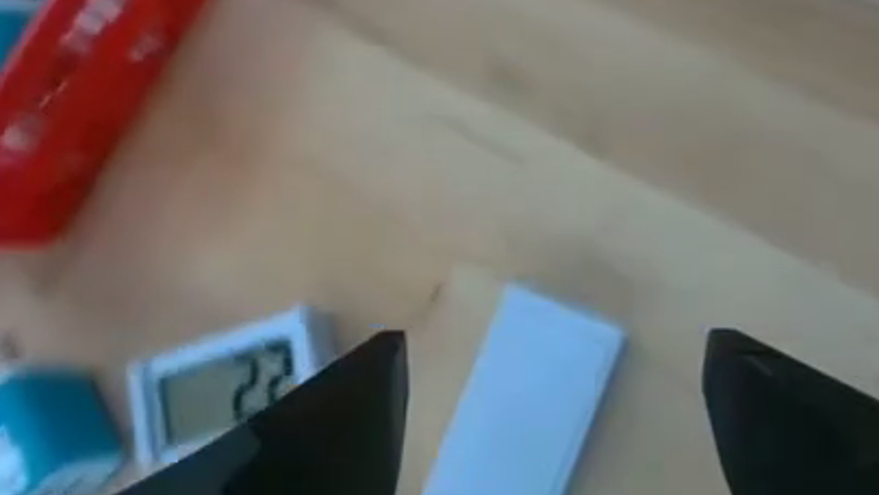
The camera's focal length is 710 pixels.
- TCP advance needed to reach the teal block: 70 millimeters
- sideways offset of the small digital clock from fingertips: left: 89 millimeters
- the small digital clock approach depth from the jaw tips: 84 millimeters
- Image-frame vertical shift to point the jaws at the small digital clock: down
- the teal block lateral side relative to the gripper: left
